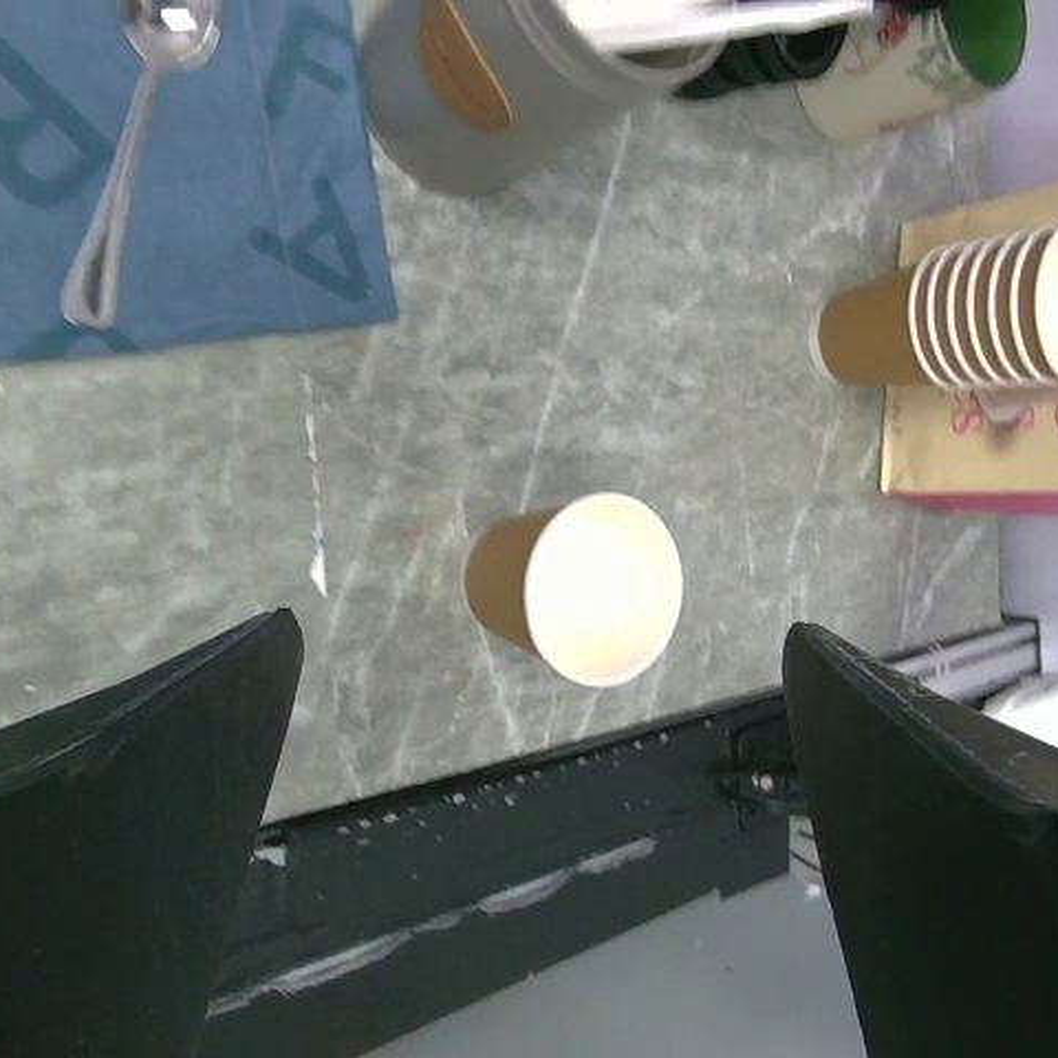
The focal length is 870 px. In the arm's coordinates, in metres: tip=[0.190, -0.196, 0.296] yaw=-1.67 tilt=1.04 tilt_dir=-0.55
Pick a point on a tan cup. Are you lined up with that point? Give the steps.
Tan cup: at (578, 583)
Going straight down, the gripper lands at: (178, 573)
Gap right in the image ≈ 0.149 m
Gap up in the image ≈ -0.003 m
Image right, in the arm's axes = (cos(yaw), sin(yaw)) = (cos(-1.67), sin(-1.67)) = (-0.099, -0.995)
Image up, in the arm's axes = (-sin(yaw), cos(yaw)) = (0.995, -0.099)
Move = gap right × image right + gap up × image up = 0.149 × (-0.099, -0.995) + (-0.003) × (0.995, -0.099) = (-0.018, -0.148) m
New position = tip + move = (0.190, -0.196) + (-0.018, -0.148) = (0.172, -0.344) m
Distance to move = √((-0.018)² + (-0.148)²) = 0.149 m
Lined up (within 0.02 m)? 0.149 ≥ 0.02, so no
